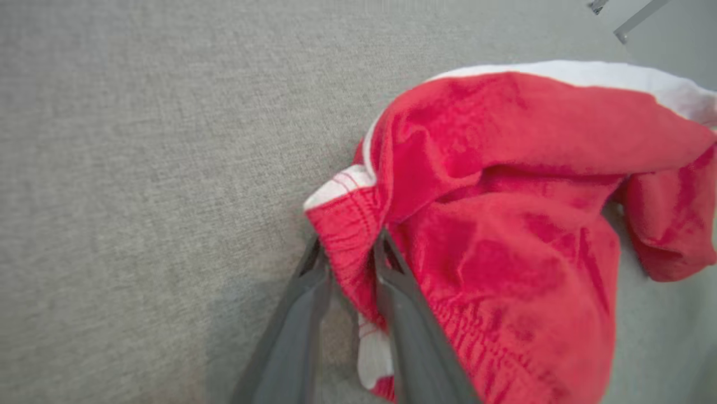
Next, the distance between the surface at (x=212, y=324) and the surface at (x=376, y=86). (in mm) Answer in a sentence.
It comes to 140 millimeters.

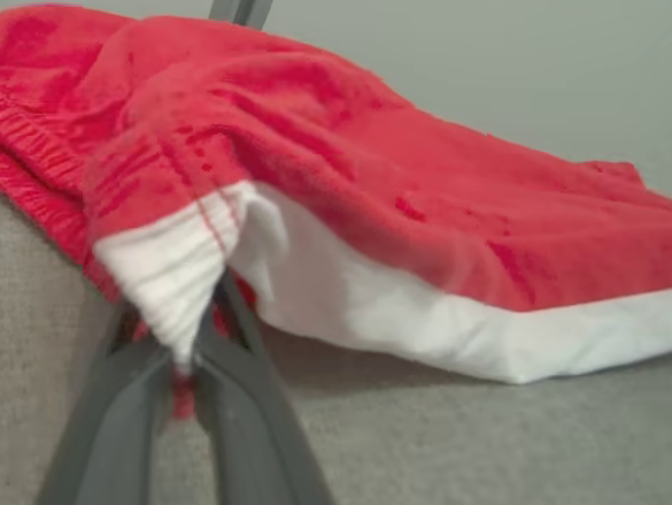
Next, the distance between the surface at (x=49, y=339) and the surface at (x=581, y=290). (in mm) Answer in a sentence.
It comes to 169 millimeters.

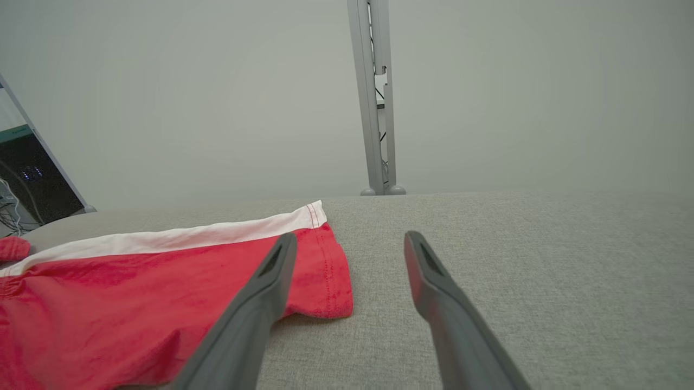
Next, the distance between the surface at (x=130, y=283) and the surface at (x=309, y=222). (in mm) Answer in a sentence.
It comes to 166 millimeters.

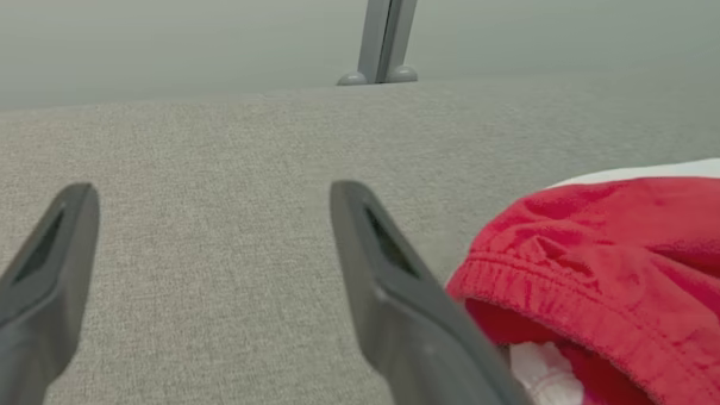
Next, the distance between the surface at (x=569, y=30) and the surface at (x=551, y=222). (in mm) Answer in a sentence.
It comes to 679 millimeters.

